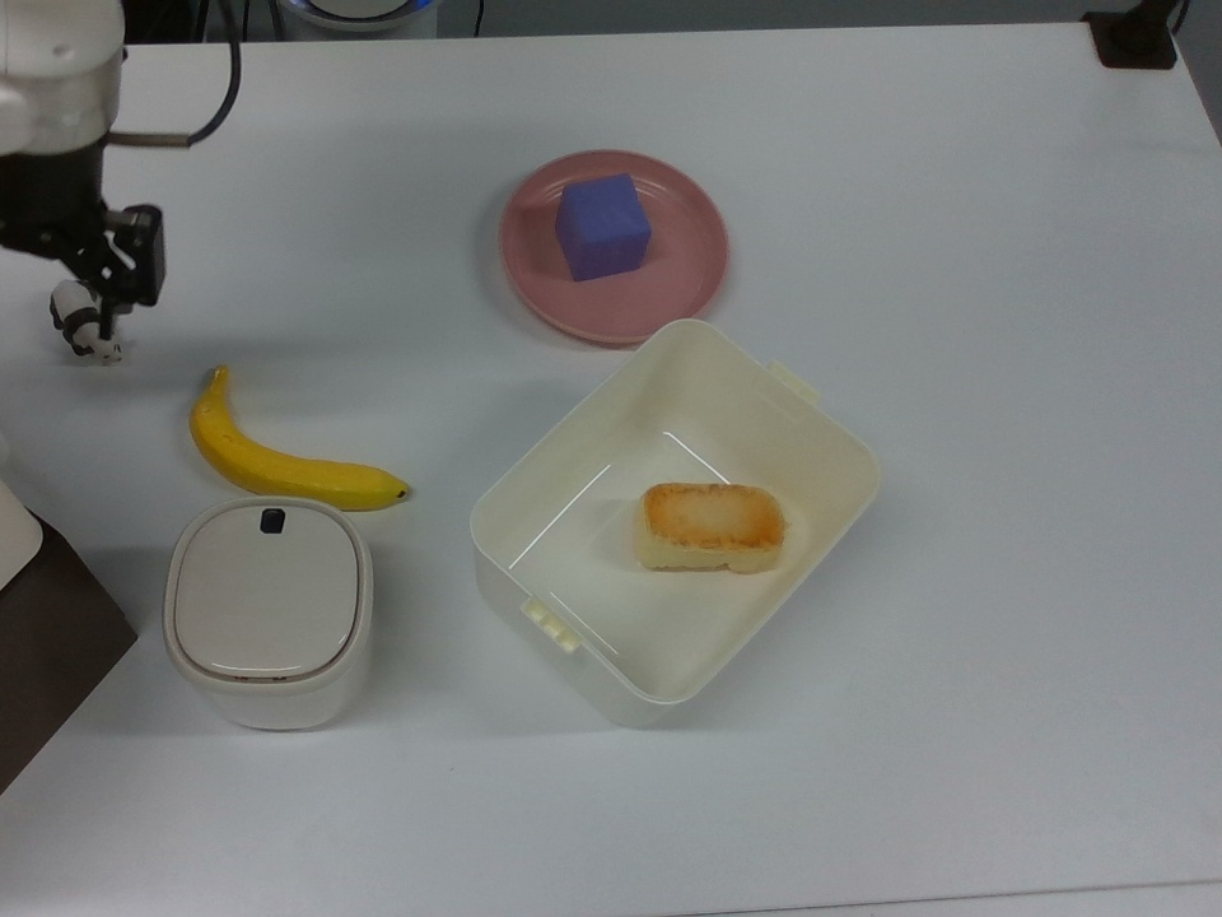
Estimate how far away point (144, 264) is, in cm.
65.7
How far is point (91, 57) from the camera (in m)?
0.530
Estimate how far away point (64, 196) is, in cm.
59.9
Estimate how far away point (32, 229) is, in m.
0.643
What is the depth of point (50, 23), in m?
0.504
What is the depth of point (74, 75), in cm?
53.1
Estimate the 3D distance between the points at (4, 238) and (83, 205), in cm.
6.9
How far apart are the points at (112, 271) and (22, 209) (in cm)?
9.9
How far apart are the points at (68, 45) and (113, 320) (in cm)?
22.0
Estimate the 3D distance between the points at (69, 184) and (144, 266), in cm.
7.5
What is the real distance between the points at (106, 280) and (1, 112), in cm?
15.4
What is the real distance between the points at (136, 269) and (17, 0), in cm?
19.5
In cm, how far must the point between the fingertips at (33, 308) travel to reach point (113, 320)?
5.4
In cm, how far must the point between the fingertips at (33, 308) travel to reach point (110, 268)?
6.5
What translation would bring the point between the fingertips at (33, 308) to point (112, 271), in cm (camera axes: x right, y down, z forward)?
5.7, -1.9, -2.5
